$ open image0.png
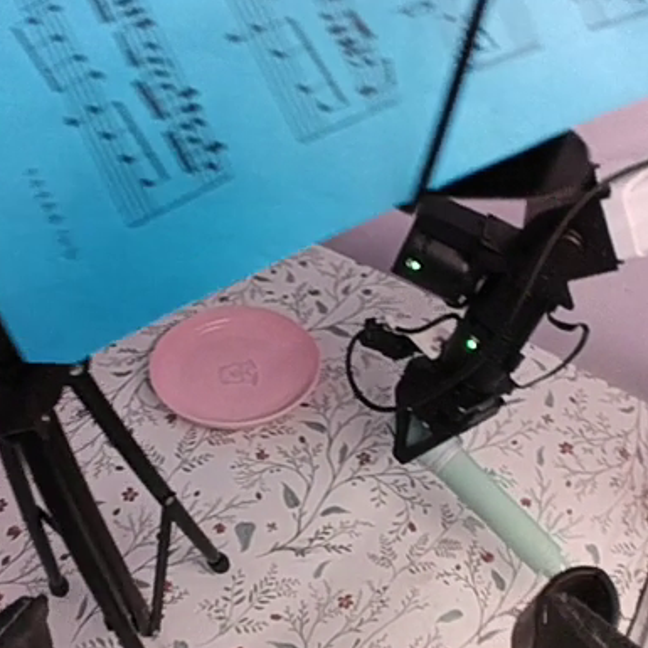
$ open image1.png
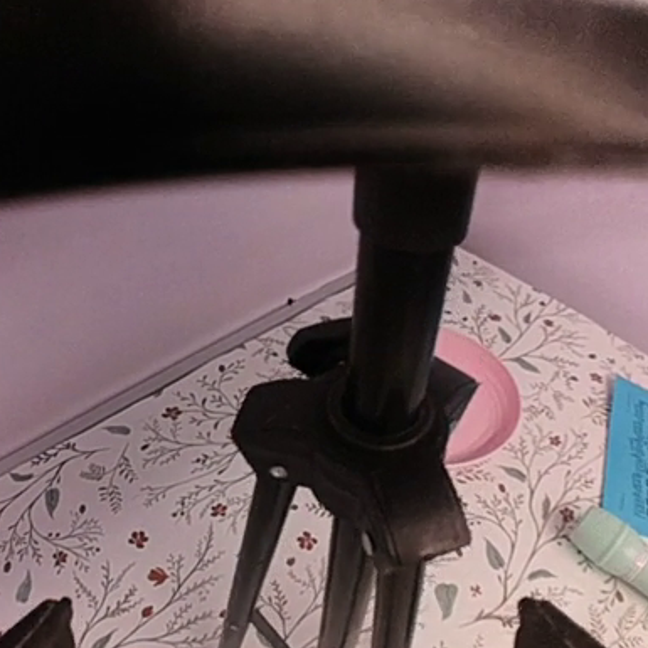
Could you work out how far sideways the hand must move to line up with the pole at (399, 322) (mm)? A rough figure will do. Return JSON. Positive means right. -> {"right_mm": 20}
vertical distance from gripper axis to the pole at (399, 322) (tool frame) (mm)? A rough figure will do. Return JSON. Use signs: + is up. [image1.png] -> {"up_mm": 44}
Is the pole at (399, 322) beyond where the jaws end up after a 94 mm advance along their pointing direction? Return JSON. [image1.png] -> {"value": false}
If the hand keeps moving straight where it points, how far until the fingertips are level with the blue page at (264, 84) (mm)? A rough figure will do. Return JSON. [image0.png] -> {"value_mm": 62}
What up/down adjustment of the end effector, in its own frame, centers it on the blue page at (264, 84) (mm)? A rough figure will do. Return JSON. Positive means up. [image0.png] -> {"up_mm": 88}
